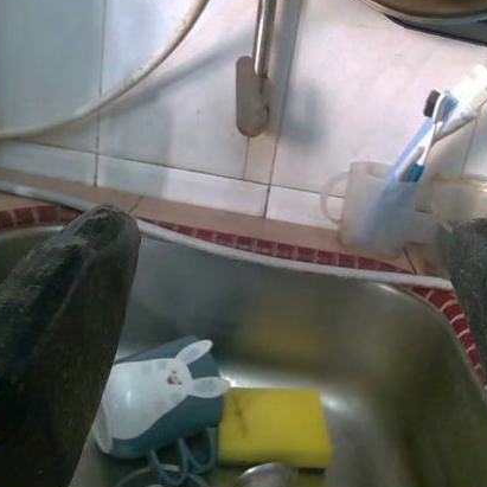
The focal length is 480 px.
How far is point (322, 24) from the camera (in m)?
0.451
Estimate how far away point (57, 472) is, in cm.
6.7
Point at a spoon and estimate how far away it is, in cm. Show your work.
Location: (255, 476)
Opposite edges: (238, 478), (294, 478)
Apparent span = 294 - 238 = 56 px
Actual span: about 4.5 cm
Depth = focal length * actual span / apparent span = 480 * 4.5 / 56 = 38.6 cm
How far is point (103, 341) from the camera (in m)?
0.080
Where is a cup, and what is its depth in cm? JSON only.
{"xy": [157, 396], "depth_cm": 36.8}
